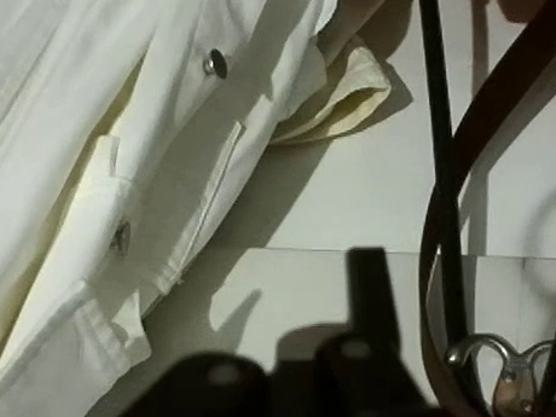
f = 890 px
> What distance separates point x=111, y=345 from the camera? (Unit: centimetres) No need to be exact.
about 36 cm
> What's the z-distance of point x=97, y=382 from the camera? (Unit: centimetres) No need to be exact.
about 36 cm
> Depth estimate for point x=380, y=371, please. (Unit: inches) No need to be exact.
about 5 in
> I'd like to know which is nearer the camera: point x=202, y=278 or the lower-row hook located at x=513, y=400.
the lower-row hook located at x=513, y=400
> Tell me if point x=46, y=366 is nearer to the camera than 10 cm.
nope
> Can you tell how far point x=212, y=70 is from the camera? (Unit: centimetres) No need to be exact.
about 45 cm
